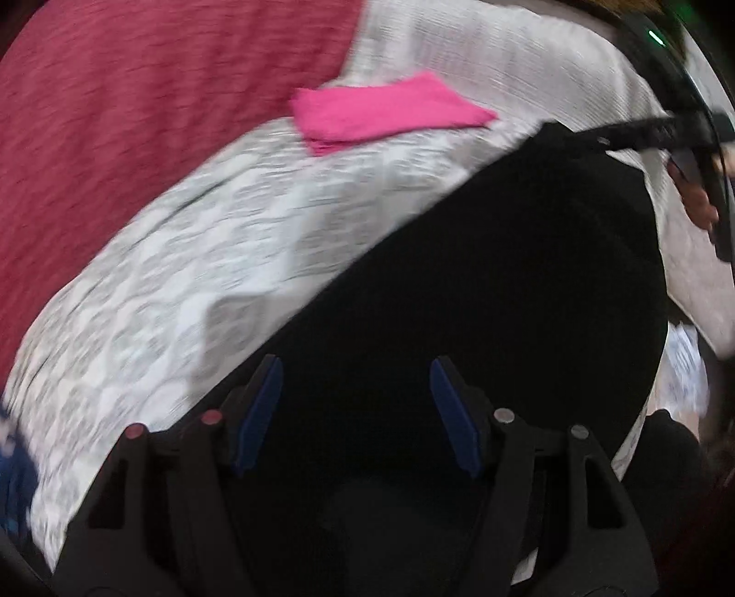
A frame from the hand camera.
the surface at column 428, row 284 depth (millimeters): 191
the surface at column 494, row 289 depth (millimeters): 187
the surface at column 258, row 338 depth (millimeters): 186
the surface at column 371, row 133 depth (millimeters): 307
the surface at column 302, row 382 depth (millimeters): 158
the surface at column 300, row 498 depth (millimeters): 122
